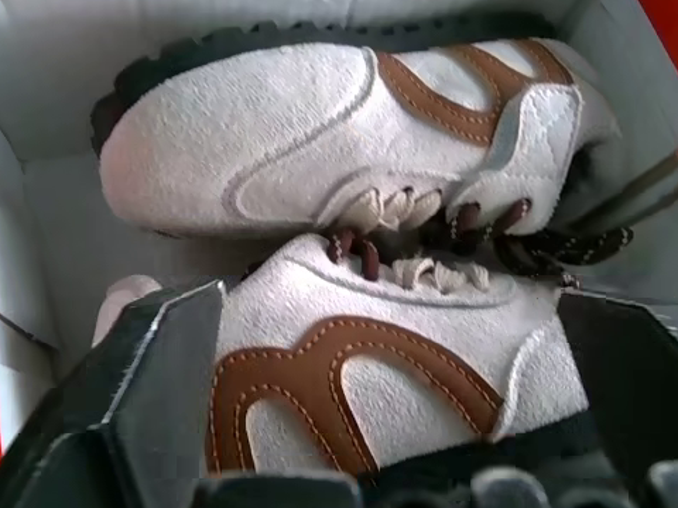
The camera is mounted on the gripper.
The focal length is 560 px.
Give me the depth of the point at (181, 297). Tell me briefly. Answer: That's 8.5 cm.
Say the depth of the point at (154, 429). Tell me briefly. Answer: It's about 6.7 cm away.
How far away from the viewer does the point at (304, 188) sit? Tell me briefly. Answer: Roughly 15.0 cm.
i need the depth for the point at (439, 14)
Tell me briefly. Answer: That's 18.7 cm.
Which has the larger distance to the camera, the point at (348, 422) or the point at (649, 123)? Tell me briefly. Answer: My answer is the point at (649, 123).
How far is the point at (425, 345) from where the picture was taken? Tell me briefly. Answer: Looks like 13.3 cm.
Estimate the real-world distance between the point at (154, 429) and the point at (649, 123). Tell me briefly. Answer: Around 17.8 cm.
